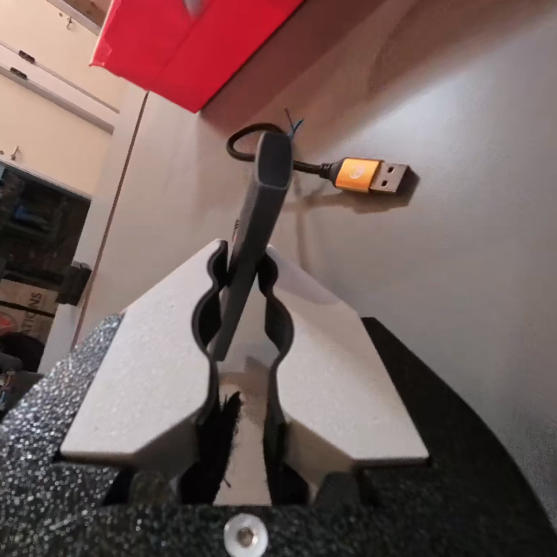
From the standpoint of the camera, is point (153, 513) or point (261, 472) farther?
point (261, 472)

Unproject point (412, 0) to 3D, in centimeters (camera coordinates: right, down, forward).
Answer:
(6.4, -13.7, 19.1)

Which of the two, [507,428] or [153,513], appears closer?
[153,513]

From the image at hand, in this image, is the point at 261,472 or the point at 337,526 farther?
the point at 261,472

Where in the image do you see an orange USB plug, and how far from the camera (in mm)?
[373,176], 161 mm

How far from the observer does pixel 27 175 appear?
11.494ft

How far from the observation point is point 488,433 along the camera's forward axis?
72 mm

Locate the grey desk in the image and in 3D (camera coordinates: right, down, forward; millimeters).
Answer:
(491,271), at (65, -2, 123)

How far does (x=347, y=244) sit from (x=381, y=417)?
0.346 feet

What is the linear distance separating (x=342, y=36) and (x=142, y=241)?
25.5cm

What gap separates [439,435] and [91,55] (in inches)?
215.76

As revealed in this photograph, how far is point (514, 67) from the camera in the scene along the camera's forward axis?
5.50 inches

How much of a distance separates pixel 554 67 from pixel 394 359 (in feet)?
0.380

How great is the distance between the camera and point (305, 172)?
0.634 ft

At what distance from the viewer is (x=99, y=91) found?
4.200 metres

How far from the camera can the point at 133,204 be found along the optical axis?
17.17 inches

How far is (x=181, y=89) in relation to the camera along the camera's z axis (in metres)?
0.332

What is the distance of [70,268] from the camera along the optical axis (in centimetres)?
47.6

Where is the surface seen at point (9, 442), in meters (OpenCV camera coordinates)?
(-0.048, 0.029, 0.060)
